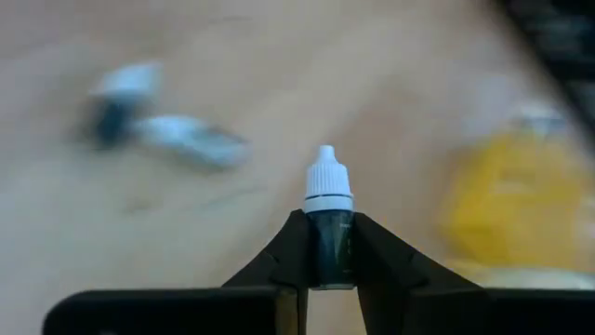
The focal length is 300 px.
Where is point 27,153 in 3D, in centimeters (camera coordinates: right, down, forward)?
(-12.2, -0.8, 13.3)

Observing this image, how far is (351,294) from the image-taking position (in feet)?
0.628

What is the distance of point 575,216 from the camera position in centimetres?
29.1

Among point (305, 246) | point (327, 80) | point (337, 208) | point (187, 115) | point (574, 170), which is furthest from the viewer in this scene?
point (574, 170)

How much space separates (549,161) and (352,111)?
22.1cm

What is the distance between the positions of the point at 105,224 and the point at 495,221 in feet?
0.817

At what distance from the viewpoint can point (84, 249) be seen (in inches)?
5.28

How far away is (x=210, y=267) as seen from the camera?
0.157 meters

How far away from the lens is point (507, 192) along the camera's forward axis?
0.769ft

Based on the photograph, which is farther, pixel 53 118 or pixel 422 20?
pixel 422 20

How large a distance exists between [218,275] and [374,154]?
5.53 inches

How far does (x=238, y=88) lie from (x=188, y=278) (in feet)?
0.377

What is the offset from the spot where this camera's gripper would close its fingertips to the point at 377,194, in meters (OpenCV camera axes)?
(0.047, -0.002, 0.113)

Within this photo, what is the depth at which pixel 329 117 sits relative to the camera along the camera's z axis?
0.720ft

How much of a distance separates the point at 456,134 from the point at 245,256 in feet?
0.759

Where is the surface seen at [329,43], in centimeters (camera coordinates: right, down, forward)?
(2.4, -10.2, 24.0)

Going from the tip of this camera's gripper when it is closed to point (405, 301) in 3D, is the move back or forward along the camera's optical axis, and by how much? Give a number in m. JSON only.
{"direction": "back", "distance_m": 0.050}

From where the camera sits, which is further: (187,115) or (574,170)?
(574,170)

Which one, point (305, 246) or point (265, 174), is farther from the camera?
point (265, 174)

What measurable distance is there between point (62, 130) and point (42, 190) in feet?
0.096

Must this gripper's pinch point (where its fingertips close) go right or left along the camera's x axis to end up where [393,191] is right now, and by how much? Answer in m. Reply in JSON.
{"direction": "right", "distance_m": 0.062}

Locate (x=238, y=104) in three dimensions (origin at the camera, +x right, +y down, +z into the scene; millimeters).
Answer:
(-38, -41, 188)

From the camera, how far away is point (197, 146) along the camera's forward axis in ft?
0.554

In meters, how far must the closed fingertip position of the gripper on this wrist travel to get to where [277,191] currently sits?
0.080

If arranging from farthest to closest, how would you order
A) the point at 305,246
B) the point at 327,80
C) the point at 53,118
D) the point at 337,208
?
the point at 327,80 > the point at 53,118 > the point at 337,208 > the point at 305,246

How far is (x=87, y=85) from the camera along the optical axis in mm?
152

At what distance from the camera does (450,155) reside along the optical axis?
274mm
